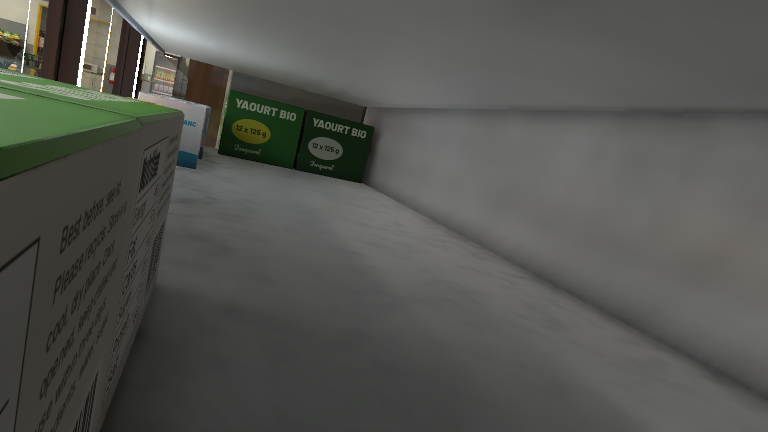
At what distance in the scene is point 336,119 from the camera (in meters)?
1.517

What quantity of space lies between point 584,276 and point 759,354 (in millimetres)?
231

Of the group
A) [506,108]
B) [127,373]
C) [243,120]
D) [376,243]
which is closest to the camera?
[127,373]

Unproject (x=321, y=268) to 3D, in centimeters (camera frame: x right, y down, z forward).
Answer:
(-6.9, 5.8, 50.4)

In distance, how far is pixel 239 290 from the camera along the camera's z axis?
0.387 m

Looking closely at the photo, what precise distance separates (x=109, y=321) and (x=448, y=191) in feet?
3.107

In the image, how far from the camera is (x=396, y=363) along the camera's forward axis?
324 millimetres

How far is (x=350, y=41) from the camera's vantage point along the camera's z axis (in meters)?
0.621

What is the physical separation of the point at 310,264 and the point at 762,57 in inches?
16.92

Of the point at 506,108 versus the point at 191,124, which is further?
the point at 191,124

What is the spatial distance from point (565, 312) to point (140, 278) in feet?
1.601

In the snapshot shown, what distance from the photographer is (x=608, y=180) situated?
25.55 inches

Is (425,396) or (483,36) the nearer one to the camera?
(425,396)

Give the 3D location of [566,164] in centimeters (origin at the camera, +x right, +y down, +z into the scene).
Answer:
(28.9, -8.2, 72.9)

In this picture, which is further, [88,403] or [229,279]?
[229,279]

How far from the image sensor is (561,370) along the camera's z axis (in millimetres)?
384

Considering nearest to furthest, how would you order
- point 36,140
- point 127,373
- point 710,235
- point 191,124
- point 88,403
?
point 36,140 → point 88,403 → point 127,373 → point 710,235 → point 191,124

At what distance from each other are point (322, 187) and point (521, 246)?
1.973 ft

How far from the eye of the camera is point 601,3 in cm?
30.5

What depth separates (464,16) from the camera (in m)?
0.401

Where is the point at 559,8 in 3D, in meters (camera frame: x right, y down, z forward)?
(0.126, -0.149, 0.331)

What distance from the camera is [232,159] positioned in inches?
53.90

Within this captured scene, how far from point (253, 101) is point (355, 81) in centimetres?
50.8
